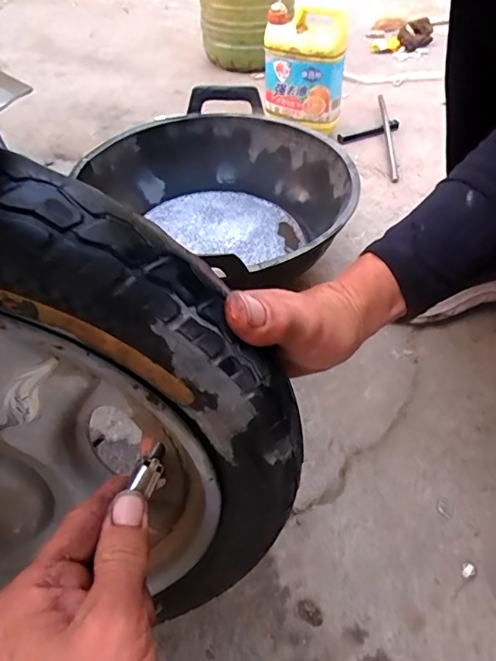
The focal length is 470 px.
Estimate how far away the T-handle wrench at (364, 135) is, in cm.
92.7
